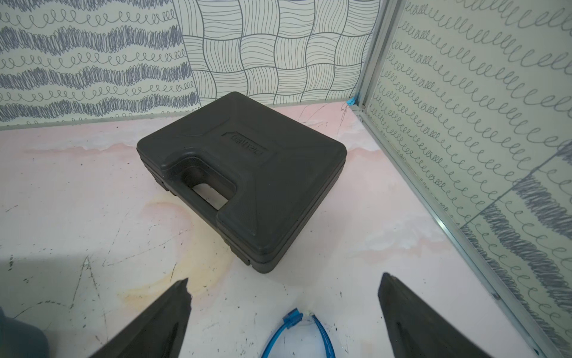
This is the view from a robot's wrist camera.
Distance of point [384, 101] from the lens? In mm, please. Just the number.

464

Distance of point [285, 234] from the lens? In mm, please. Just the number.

196

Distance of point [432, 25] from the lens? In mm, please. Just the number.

328

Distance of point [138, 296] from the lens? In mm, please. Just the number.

208

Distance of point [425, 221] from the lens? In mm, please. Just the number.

279

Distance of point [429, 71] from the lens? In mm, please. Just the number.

344

